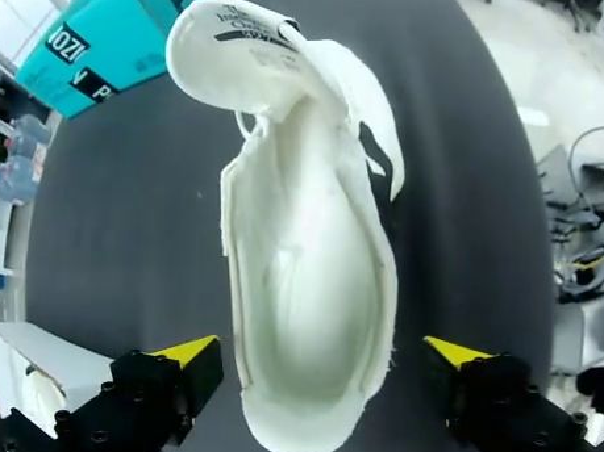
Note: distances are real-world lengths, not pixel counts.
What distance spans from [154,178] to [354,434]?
11.95 inches

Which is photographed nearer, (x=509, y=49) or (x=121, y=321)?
(x=121, y=321)

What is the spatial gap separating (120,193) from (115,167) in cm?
4.3

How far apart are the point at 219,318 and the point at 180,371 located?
0.143 meters

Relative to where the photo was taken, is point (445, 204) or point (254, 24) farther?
point (445, 204)

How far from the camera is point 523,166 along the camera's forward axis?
0.200 metres

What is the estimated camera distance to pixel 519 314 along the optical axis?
0.171 metres

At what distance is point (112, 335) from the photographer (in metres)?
0.227

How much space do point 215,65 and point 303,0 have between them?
1.106 ft

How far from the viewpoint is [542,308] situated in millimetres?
167

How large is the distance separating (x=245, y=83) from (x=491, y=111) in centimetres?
25.0

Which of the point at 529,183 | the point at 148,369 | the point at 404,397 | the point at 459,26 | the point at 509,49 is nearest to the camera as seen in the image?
the point at 148,369

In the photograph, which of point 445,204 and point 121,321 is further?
point 121,321

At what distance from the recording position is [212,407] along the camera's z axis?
0.640 ft

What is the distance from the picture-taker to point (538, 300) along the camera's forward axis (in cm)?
16.9

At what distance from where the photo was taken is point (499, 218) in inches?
7.63

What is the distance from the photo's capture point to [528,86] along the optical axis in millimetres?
1000

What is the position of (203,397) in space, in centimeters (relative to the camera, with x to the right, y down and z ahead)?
(-4.1, 6.8, 9.1)

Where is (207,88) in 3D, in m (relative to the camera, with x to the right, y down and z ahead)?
(-0.040, -0.056, 0.100)

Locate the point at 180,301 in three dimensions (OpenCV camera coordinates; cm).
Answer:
(-10.8, 6.5, 22.2)

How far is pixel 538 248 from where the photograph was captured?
0.590 ft

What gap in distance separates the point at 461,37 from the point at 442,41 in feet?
0.114

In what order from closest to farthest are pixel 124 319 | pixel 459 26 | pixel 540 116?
pixel 124 319, pixel 459 26, pixel 540 116
